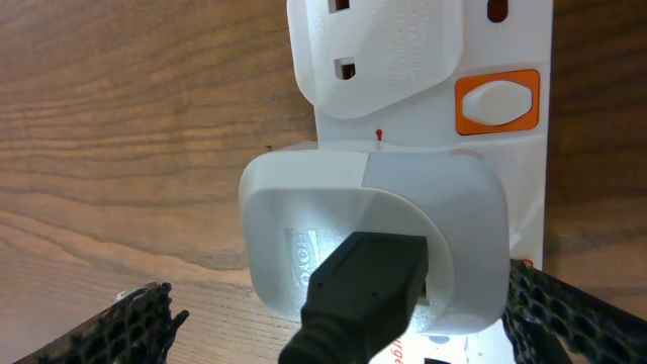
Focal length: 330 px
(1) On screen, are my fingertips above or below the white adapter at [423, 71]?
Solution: below
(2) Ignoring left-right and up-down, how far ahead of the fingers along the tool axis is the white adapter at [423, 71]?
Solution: 20 millimeters
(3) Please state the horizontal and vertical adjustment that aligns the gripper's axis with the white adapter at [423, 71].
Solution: right: 27 millimeters / up: 61 millimeters
